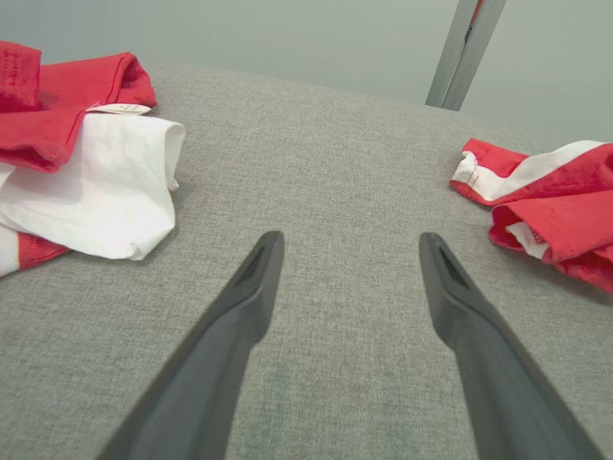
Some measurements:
- farther from viewpoint the spot at <595, 254> vs the spot at <327, 435>: the spot at <595, 254>
- range the spot at <328, 224> to the spot at <327, 394>: 9.8 centimetres
- deeper of the spot at <25, 456> and the spot at <328, 224>: the spot at <328, 224>
- distance camera to the spot at <569, 231>: 17.1 centimetres
- camera proximity the spot at <327, 394> vs the spot at <158, 441>: the spot at <158, 441>
